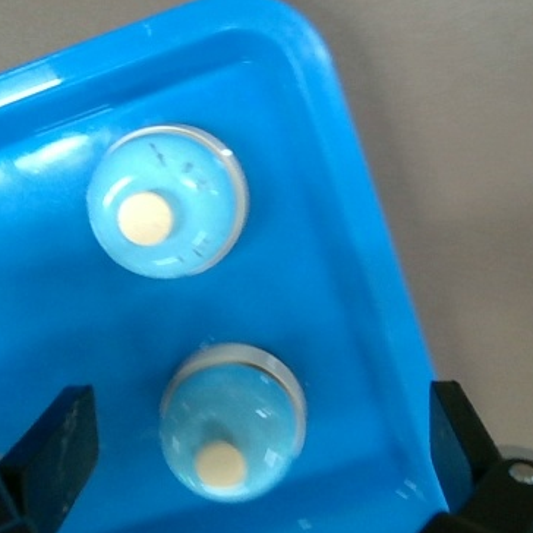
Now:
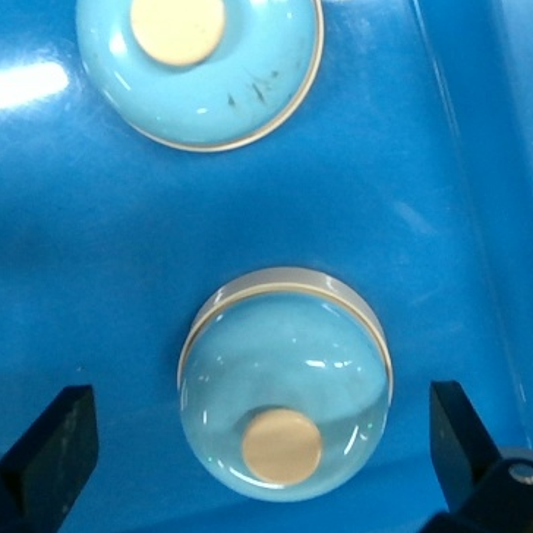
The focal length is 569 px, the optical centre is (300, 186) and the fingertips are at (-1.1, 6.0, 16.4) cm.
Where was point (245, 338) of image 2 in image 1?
[200, 394]
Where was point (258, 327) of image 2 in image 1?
[208, 387]
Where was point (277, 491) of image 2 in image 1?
[219, 495]
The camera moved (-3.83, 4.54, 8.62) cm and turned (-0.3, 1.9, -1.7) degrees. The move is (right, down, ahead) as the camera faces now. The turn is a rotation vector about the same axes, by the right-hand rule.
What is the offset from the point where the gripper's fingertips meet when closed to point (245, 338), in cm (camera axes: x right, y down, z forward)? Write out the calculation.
In image 1: (200, 394)
Lens distortion: small
Corrected for the turn = (200, 394) rotated by (0.3, -1.9, 1.7) degrees = (175, 389)
Disparity in x = 175 - 245 = -70 px
Pixels from centre = 175 - 300 = -125 px
Depth = (focal length × move right - pixels from centre × move ahead) / disparity = (569 × (-3.83) - (-125) × 8.62) / (-70) = (-2179.27 - (-1077.5)) / (-70) = -1101.77 / (-70) = 15.7 cm
Right of the camera = (x - centre x) × depth / focal length = (245 - 300) × 15.7 / 569 = -1.5 cm
Down from the camera = (y - centre y) × depth / focal length = (338 - 186) × 15.7 / 569 = 4.2 cm
Offset = (right, down, depth) - fingertips = (-1.5, 4.2, 15.7) - (-1.1, 6.0, 16.4) = (-0.4, -1.8, -0.7) cm
Between the fingers? no
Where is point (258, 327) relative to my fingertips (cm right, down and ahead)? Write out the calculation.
In image 1: (208, 387)
Lens distortion: small
Corrected for the turn = (208, 387) rotated by (0.3, -1.9, 1.7) degrees = (183, 382)
Disparity in x = 183 - 258 = -75 px
Pixels from centre = 183 - 300 = -117 px
Depth = (focal length × move right - pixels from centre × move ahead) / disparity = (569 × (-3.83) - (-117) × 8.62) / (-75) = (-2179.27 - (-1008.54)) / (-75) = -1170.73 / (-75) = 15.6 cm
Right of the camera = (x - centre x) × depth / focal length = (258 - 300) × 15.6 / 569 = -1.2 cm
Down from the camera = (y - centre y) × depth / focal length = (327 - 186) × 15.6 / 569 = 3.9 cm
Offset = (right, down, depth) - fingertips = (-1.2, 3.9, 15.6) - (-1.1, 6.0, 16.4) = (-0.1, -2.1, -0.8) cm
Between the fingers? no
